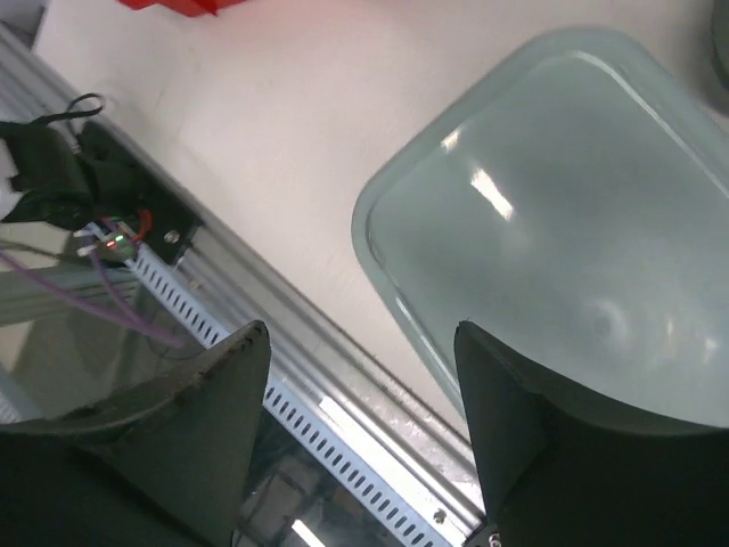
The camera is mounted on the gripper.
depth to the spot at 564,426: 7 cm
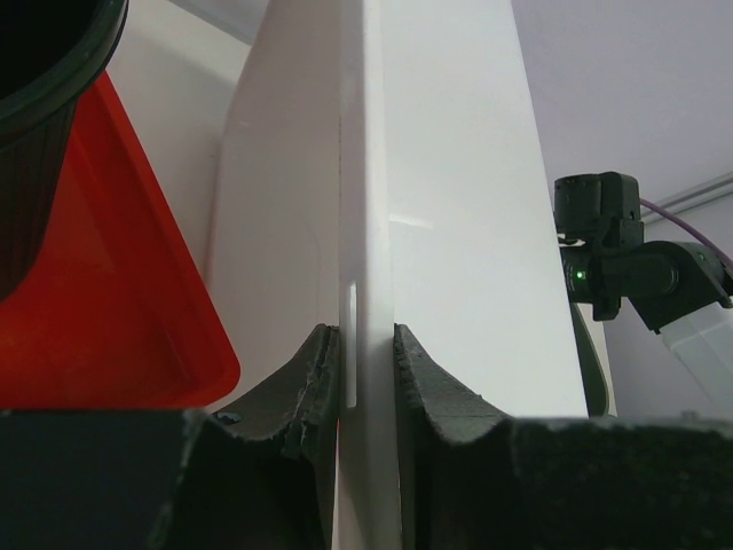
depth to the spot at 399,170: 21 cm
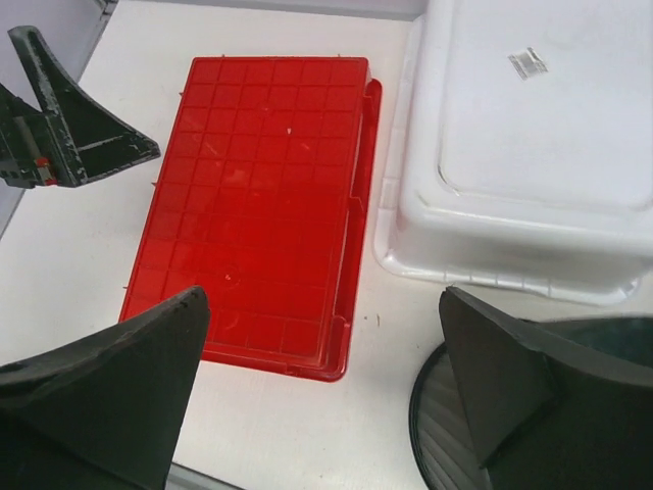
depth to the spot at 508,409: 10 cm
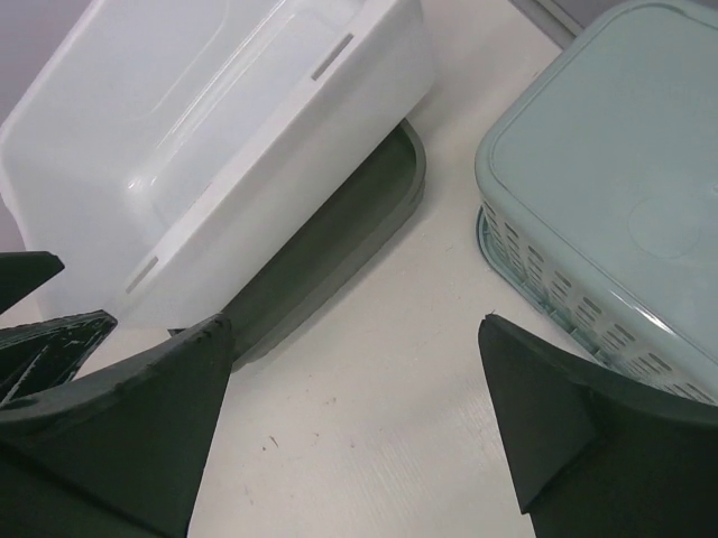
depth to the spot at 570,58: 26 cm
